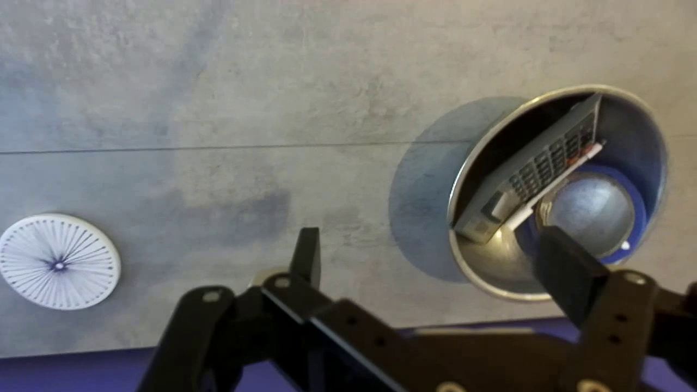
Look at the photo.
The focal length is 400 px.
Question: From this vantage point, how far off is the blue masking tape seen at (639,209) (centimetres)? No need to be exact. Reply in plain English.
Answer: About 36 centimetres.

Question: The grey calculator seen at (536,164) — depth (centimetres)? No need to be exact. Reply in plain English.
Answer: Its depth is about 32 centimetres.

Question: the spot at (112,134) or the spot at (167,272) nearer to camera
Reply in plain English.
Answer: The spot at (112,134), I think.

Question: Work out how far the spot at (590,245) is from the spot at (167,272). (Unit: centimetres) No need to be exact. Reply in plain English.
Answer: I'd say 42 centimetres.

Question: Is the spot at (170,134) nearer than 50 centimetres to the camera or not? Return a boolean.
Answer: True

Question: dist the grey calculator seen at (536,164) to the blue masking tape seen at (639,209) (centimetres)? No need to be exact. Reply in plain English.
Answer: About 12 centimetres, straight-line.

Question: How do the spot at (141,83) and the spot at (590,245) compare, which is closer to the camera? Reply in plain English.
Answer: Should be the spot at (141,83).

